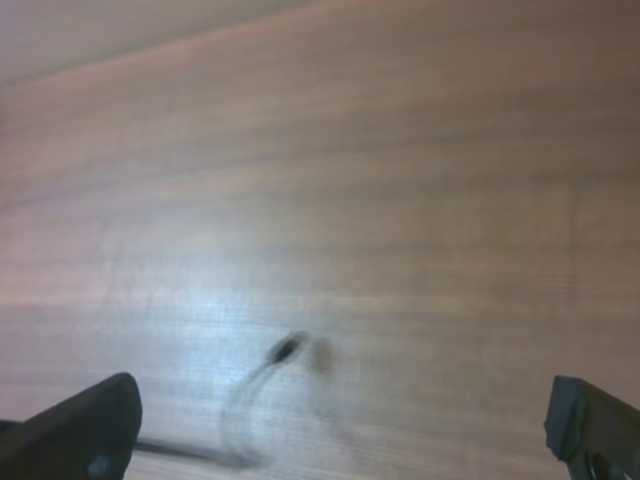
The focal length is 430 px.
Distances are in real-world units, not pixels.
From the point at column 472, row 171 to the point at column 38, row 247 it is 507mm.
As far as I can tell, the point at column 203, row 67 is 560mm from the camera.
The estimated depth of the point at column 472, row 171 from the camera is 350mm.
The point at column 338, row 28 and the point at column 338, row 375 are 379mm apart.
